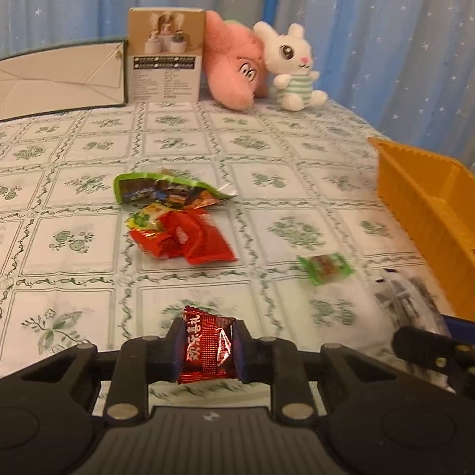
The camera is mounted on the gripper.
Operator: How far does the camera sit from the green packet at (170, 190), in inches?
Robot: 10.3 in
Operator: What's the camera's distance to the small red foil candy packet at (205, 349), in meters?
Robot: 0.128 m
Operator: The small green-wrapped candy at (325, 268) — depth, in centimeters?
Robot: 22.4 cm
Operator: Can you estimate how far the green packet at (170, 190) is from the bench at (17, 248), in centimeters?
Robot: 14.9 cm
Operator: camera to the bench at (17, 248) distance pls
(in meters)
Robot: 0.225 m
